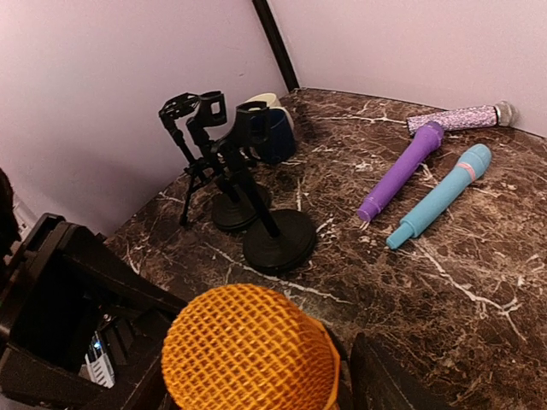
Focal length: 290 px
Depth to point column 326, row 46, please.

About 68.7cm

Which one is farther, camera-wise: point column 212, row 240 or point column 305, row 342?

Point column 212, row 240

Is point column 210, row 213 in front of point column 476, row 207, as seen from the camera? Return a boolean.

False

distance camera point column 284, row 226

About 43.8cm

